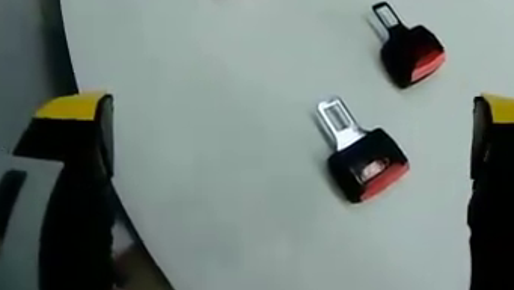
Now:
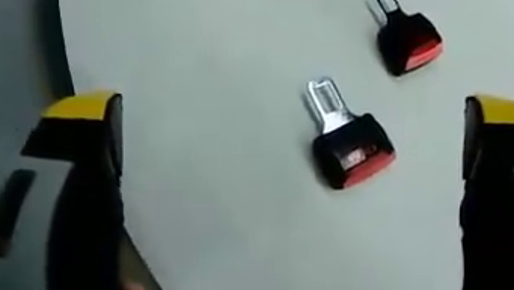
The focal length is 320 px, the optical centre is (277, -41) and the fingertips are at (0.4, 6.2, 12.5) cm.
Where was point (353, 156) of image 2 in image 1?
[368, 170]
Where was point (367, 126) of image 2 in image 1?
[379, 140]
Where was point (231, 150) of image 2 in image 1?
[247, 173]
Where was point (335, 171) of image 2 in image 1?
[352, 185]
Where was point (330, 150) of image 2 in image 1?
[346, 166]
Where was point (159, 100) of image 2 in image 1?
[172, 128]
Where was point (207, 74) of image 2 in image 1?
[217, 103]
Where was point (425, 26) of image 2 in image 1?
[427, 37]
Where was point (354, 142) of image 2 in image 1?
[369, 157]
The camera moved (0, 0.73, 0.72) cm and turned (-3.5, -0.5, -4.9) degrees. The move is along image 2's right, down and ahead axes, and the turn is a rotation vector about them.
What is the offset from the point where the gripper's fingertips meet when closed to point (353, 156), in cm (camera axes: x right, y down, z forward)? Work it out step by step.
Same point in image 1: (368, 170)
Lens distortion: too large to triangulate
Depth ≈ 18.6 cm
Right of the camera ≈ 5.3 cm
Down from the camera ≈ 13.6 cm
From the fingertips = (right, down, depth) - fingertips = (5.3, 13.6, 18.6) - (0.4, 6.2, 12.5) = (4.9, 7.4, 6.1) cm
Between the fingers? no
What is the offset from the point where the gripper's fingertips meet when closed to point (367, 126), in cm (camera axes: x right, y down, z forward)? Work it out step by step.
Same point in image 1: (379, 140)
Lens distortion: too large to triangulate
Depth ≈ 20.2 cm
Right of the camera ≈ 6.5 cm
Down from the camera ≈ 12.0 cm
From the fingertips = (right, down, depth) - fingertips = (6.5, 12.0, 20.2) - (0.4, 6.2, 12.5) = (6.1, 5.8, 7.7) cm
Between the fingers? no
